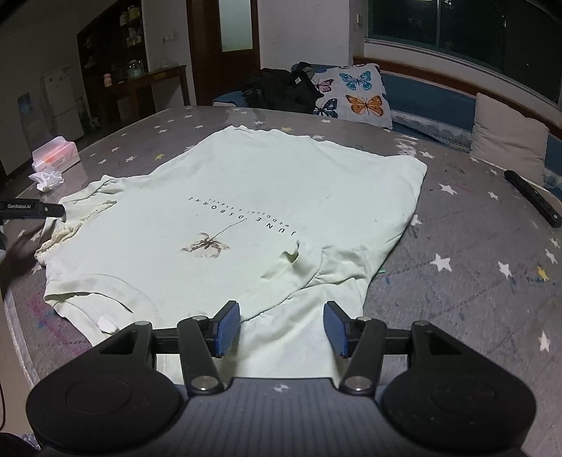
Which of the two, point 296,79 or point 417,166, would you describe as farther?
point 296,79

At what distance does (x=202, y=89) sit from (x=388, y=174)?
275.5cm

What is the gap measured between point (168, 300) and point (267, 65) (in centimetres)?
229.7

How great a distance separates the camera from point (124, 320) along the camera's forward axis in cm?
17.5

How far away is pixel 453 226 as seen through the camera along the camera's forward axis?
0.253 metres

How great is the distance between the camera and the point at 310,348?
0.151 m

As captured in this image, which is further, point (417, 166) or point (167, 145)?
point (167, 145)

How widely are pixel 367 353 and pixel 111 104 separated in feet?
15.782

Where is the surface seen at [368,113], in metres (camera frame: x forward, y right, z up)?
(1.354, 0.523, 0.775)

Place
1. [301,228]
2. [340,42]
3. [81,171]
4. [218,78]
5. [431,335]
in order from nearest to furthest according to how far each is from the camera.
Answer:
[431,335]
[301,228]
[81,171]
[340,42]
[218,78]

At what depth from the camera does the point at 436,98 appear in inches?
50.75

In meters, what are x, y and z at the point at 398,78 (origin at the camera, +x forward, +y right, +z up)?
(1.355, 0.782, 1.102)

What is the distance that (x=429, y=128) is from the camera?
1.412m

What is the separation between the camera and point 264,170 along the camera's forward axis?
1.132ft

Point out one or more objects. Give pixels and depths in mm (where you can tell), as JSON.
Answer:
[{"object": "black remote", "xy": [530, 196]}, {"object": "grey cushion", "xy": [509, 140]}, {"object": "grey star-patterned table", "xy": [474, 281], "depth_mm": 195}, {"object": "pale green T-shirt", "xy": [245, 210], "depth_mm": 277}, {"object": "butterfly cushion", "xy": [355, 94], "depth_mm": 1358}]

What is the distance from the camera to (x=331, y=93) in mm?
1391

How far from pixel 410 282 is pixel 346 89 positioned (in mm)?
1556

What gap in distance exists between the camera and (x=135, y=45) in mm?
2270
